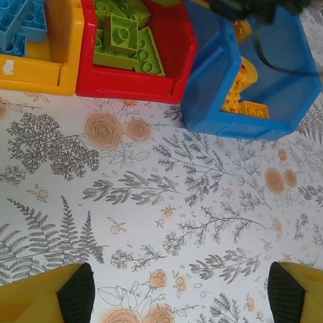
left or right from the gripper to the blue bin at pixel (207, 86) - Right
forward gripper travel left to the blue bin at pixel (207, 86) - 254mm
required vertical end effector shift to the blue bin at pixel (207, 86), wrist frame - 14mm up
